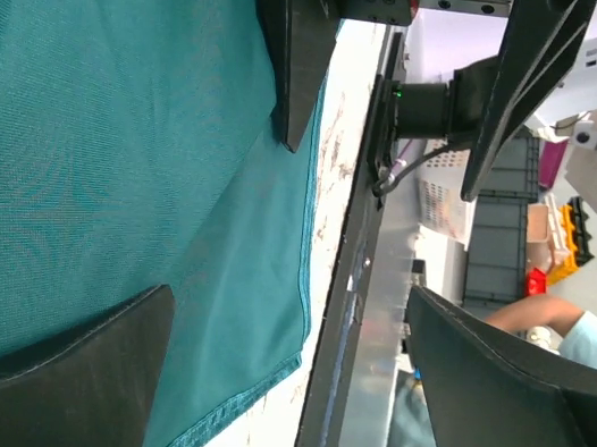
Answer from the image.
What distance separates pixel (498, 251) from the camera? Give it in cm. I'd say 236.2 centimeters.
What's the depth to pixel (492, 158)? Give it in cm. 18.7 centimeters.
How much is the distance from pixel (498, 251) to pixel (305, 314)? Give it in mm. Looks like 2335 millimeters.
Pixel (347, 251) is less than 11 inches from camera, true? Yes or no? No
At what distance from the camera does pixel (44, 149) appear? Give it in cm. Roughly 10.8 centimeters.
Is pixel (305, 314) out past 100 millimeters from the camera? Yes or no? Yes
